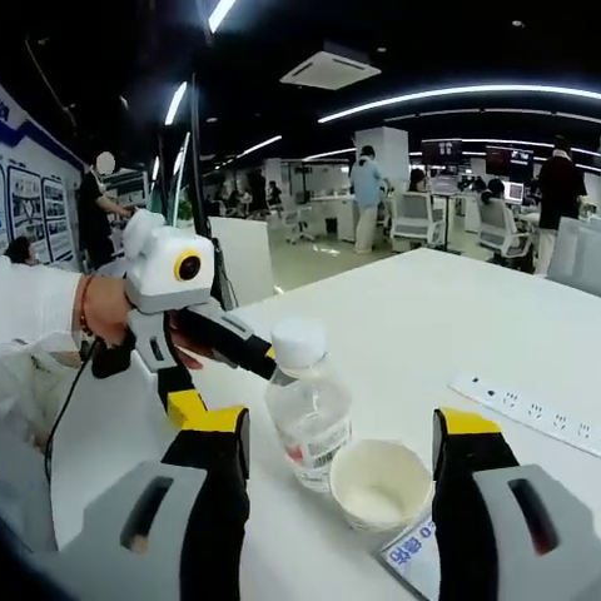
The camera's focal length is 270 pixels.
[request] Need depth of the bottle at x=309, y=403 from the camera. I need it in inches.
[reply] Approximately 5.9 inches.
[request] Please check if the white cap at x=298, y=338's width goes beyond 2 inches. Yes or no?
[reply] no
[request] Depth reading at the small white cup at x=376, y=468? I need it in inches.
[reply] It's roughly 6.7 inches from the lens.
